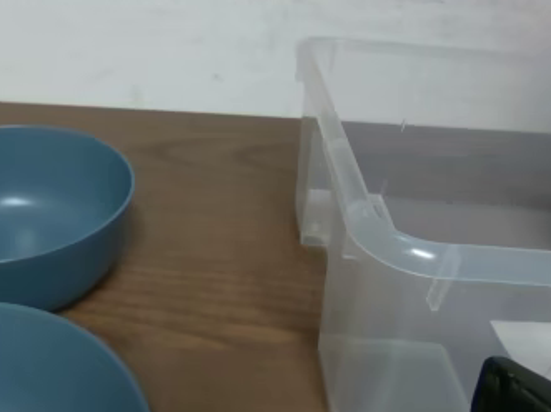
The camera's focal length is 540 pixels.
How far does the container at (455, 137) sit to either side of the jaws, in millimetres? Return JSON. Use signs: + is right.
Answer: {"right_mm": 204}
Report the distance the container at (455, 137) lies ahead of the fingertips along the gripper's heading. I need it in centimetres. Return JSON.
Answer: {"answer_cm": 34.8}
